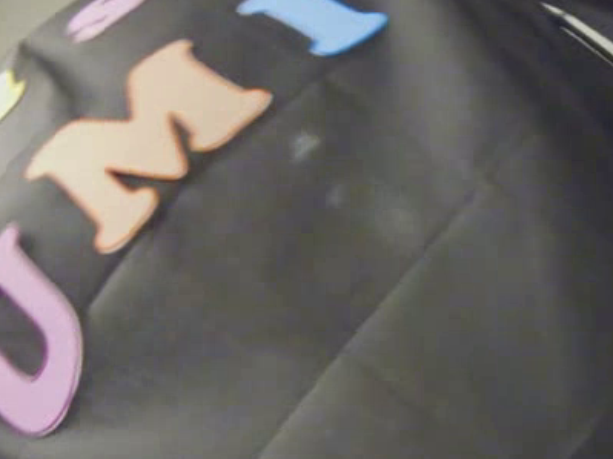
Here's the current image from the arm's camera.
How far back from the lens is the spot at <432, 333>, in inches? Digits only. 28.1
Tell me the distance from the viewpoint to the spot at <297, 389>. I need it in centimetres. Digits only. 72.9
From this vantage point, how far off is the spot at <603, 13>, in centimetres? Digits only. 86.1
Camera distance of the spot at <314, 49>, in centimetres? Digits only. 91.3
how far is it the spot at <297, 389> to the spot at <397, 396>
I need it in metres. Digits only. 0.153
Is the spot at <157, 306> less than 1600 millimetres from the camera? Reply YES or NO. YES
